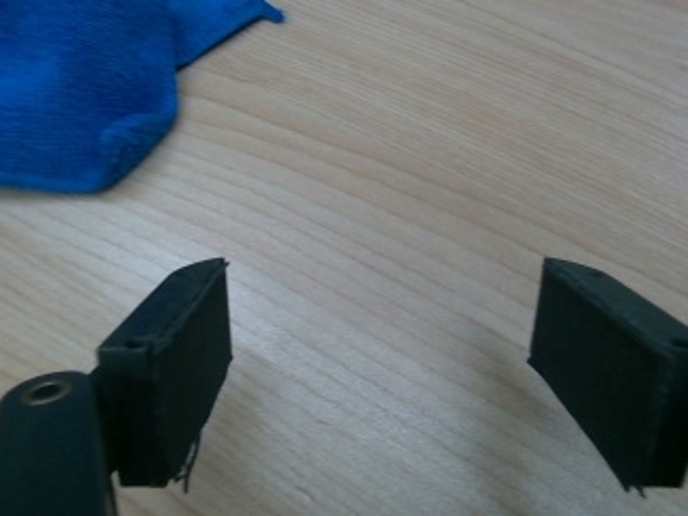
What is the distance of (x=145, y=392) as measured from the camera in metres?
0.06

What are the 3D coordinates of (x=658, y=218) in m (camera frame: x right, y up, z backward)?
(0.095, 0.012, -0.139)

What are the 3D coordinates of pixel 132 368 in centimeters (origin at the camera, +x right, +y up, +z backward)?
(-2.8, -1.5, -6.1)

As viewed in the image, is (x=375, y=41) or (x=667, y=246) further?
(x=375, y=41)

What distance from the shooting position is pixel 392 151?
0.496ft

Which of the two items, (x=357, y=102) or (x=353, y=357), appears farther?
(x=357, y=102)

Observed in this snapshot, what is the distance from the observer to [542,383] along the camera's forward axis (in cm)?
11.4

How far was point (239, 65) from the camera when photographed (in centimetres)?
17.2

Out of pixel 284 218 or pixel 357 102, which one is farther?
pixel 357 102

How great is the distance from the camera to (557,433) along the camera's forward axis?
0.356 ft

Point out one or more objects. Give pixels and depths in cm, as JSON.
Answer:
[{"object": "cloth", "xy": [18, 87], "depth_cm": 14.0}]

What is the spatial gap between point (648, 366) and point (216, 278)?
0.07 metres

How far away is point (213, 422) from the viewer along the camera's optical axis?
10.9cm

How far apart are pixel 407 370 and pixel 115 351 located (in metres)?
0.07

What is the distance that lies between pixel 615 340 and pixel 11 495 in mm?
79

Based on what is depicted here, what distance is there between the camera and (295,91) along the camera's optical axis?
6.50 inches

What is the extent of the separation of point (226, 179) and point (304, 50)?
0.218 ft

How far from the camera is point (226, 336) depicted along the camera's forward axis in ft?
0.29
